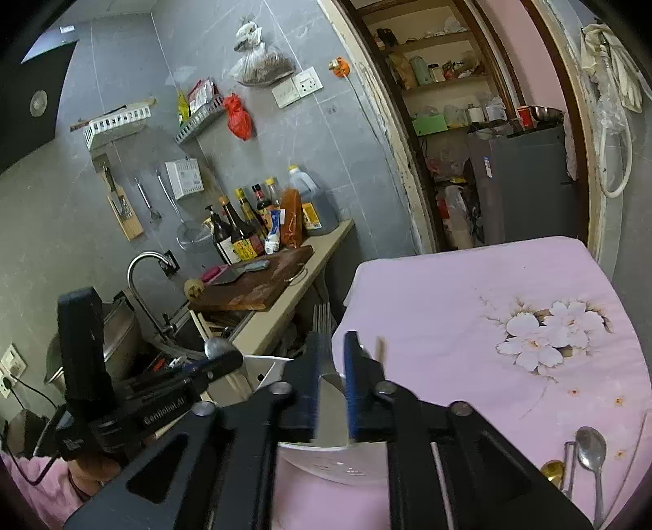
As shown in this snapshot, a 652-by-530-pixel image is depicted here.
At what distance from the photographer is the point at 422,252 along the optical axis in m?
0.85

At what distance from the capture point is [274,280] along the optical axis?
60.2 cm

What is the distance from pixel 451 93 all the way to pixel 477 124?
0.34 metres

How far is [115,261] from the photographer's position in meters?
0.60

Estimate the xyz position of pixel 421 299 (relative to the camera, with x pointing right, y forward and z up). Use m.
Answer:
(0.155, 0.390, -0.039)

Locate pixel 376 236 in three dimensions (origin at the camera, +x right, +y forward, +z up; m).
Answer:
(0.174, 0.868, 0.137)

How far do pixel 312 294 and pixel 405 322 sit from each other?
0.62 m

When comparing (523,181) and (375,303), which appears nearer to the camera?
(375,303)

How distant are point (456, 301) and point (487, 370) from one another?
0.448 ft

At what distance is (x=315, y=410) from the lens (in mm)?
72

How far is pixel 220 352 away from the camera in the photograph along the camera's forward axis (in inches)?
7.92

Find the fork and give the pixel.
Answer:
[323, 321]

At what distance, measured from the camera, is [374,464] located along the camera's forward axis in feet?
0.48

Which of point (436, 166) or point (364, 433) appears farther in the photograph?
point (436, 166)

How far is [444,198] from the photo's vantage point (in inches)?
57.51

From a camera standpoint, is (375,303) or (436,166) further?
(436,166)

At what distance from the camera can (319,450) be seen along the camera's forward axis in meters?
0.13

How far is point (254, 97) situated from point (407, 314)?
0.86 metres
